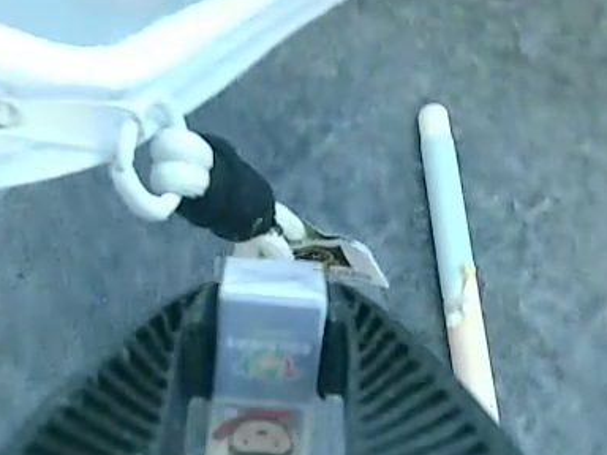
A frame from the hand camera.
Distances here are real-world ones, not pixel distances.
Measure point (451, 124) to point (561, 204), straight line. ~4.9 cm.
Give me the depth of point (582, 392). ~23.6 cm.
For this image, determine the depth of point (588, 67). ~26.8 cm.
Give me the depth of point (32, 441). ~8.8 cm.
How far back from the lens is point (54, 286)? ~26.0 cm.
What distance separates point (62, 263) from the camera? ~26.3 cm.
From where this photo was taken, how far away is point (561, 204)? ~25.4 cm.
